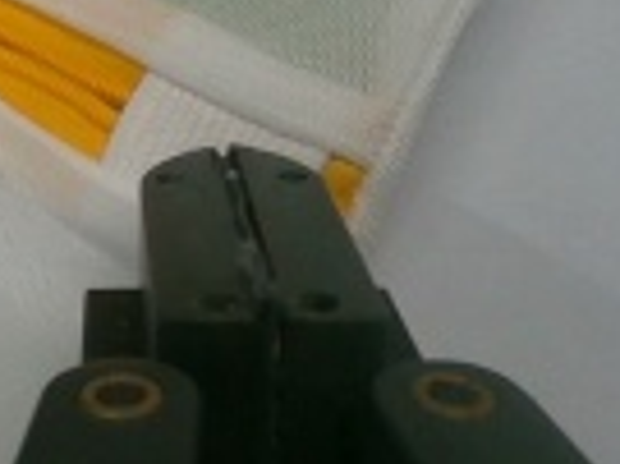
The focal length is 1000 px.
Q1. quick check: the spot at pixel (259, 57) or the spot at pixel (213, 204) closer to cam? Tell me briefly.
A1. The spot at pixel (213, 204), I think.

Q2. How far does the spot at pixel (16, 75) lie from the point of view of this shot? Tell me briefly.
A2. Roughly 5 in.

Q3. How far away does the spot at pixel (305, 75) sit from the point where this was shot? Tell me briefly.
A3. Roughly 5 in.

Q4. Please report the distance between the lens and the spot at pixel (489, 163). Tell me briefly.
A4. It's about 4 in away.

Q5. I'd like the distance from the camera to the spot at pixel (420, 328). Tell me briefly.
A5. Looks like 4 in.

Q6. Could you estimate how far the spot at pixel (291, 43) is from the camera? Tell me briefly.
A6. Roughly 5 in.

